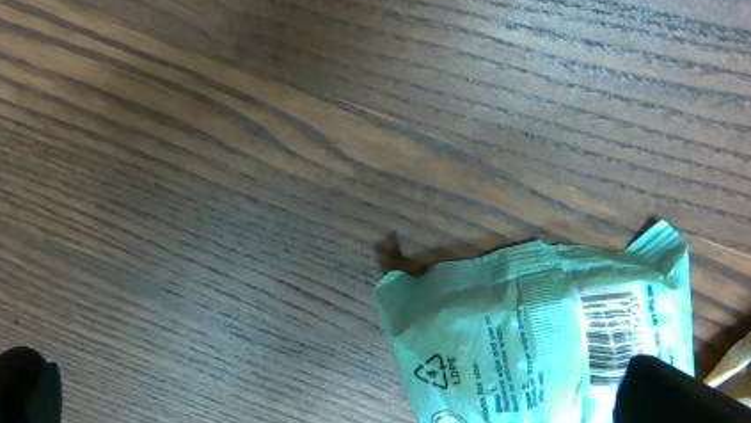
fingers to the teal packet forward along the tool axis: 0.04 m
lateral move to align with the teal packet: 0.05 m right
